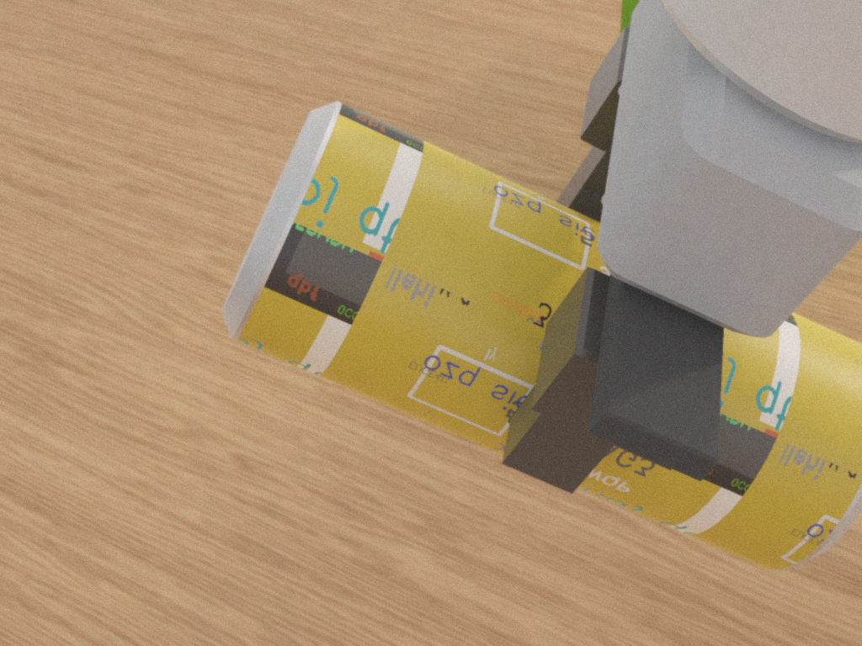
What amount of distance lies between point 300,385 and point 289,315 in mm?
1682

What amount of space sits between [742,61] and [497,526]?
1519 millimetres

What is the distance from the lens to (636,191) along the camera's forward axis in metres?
0.216

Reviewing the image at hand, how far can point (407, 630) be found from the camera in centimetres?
156.3

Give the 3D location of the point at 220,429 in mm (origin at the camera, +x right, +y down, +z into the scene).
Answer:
(-283, 144, 1862)

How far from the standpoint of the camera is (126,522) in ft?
5.637

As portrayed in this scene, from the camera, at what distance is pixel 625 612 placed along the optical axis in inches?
62.06

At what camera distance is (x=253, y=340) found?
0.895 feet

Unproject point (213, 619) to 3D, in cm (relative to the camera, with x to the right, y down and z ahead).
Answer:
(-25.0, 34.1, 158.4)

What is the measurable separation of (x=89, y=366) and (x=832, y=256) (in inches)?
73.18

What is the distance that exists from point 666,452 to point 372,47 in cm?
271.7

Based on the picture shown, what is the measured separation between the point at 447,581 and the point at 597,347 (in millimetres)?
1430

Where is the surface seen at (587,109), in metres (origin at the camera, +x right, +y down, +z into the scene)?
(0.033, -0.046, 0.295)

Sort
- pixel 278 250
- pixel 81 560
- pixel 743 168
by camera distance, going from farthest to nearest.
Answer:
pixel 81 560, pixel 278 250, pixel 743 168

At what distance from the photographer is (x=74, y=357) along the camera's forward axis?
6.570ft

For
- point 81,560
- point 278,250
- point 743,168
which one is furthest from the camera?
point 81,560

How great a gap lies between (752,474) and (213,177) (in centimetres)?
222.0

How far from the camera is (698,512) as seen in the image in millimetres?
281

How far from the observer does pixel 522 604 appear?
1.591 m

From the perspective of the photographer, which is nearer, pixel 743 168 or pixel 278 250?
pixel 743 168

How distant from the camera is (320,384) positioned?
76.23 inches
